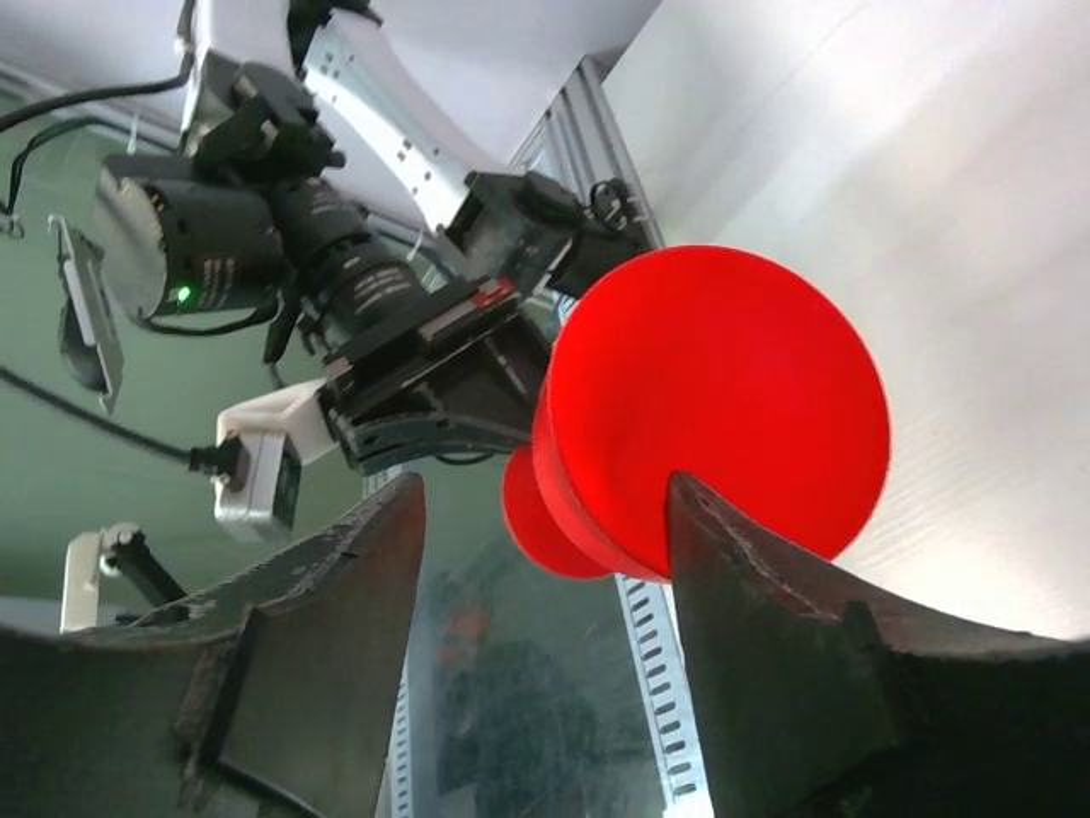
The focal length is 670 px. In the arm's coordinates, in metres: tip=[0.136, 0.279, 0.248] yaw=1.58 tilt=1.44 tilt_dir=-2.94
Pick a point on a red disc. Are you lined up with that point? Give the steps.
Red disc: pixel (532, 527)
Spot straight below the gripper: (1014, 591)
Offset right in the image ≈ -0.127 m
Offset up in the image ≈ 0.032 m
Image right, in the arm's axes = (cos(yaw), sin(yaw)) = (cos(1.58), sin(1.58)) = (-0.009, 1.000)
Image up, in the arm's axes = (-sin(yaw), cos(yaw)) = (-1.000, -0.009)
Move = offset right × image right + offset up × image up = -0.127 × (-0.009, 1.000) + 0.032 × (-1.000, -0.009) = (-0.031, -0.127) m
New position = tip + move = (0.136, 0.279) + (-0.031, -0.127) = (0.105, 0.152) m
Length of the move = √((-0.031)² + (-0.127)²) = 0.131 m
Lined up (within 0.02 m)? 0.131 ≥ 0.02, so no
